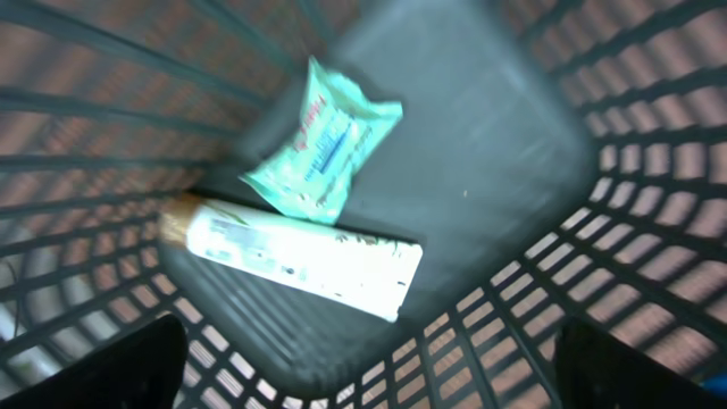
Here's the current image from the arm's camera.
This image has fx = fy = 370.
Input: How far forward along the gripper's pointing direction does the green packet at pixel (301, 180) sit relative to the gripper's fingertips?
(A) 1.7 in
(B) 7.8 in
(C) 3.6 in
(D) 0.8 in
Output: (B) 7.8 in
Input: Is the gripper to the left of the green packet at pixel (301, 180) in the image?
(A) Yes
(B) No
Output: (B) No
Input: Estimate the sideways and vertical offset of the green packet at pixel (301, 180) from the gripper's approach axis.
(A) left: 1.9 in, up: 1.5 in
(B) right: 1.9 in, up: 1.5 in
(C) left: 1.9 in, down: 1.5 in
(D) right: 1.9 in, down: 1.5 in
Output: (C) left: 1.9 in, down: 1.5 in
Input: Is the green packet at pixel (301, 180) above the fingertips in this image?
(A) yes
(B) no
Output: (A) yes
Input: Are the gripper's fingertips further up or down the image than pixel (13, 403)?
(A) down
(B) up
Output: (B) up
